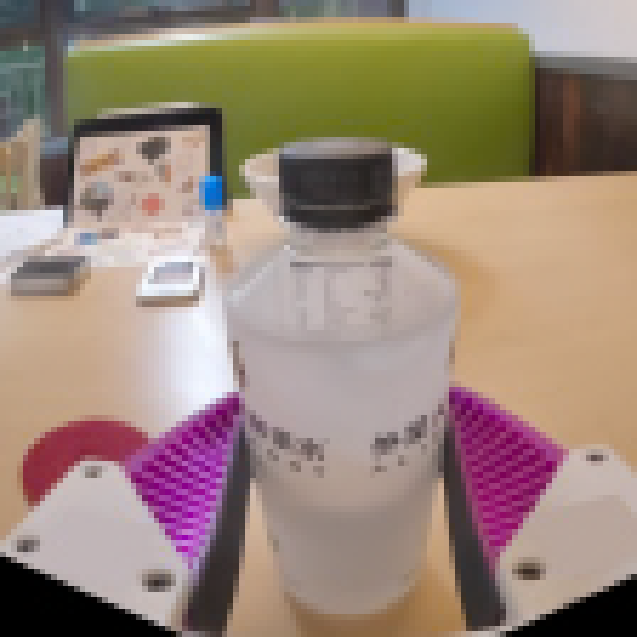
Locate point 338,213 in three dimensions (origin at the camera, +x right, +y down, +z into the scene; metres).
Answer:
(0.004, -0.021, 0.099)

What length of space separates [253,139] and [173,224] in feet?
1.985

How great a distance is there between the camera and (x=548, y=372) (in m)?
0.328

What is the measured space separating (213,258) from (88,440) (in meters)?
0.298

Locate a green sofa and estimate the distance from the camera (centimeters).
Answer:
(304, 105), 113.3 centimeters

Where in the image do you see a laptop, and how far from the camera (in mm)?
(139, 162), 669 mm

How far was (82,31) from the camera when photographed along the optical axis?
89.50 inches

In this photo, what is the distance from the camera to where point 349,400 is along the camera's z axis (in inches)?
4.09

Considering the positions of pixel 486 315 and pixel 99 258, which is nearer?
pixel 486 315

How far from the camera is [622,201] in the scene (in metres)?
0.682

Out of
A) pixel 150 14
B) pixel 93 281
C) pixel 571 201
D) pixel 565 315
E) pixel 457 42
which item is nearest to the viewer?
pixel 565 315

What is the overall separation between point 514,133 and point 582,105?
0.719 feet

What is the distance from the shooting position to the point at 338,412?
10.5cm

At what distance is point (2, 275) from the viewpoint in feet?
1.642

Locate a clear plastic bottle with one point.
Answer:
(332, 395)

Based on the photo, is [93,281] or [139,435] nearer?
[139,435]

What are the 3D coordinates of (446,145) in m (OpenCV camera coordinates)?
(0.334, -0.442, 1.205)

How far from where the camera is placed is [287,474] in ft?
0.399

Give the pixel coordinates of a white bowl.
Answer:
[264, 173]

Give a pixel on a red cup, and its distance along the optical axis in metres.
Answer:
[76, 440], 0.283 metres

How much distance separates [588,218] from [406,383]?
2.099 ft

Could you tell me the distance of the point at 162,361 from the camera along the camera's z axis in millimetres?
368
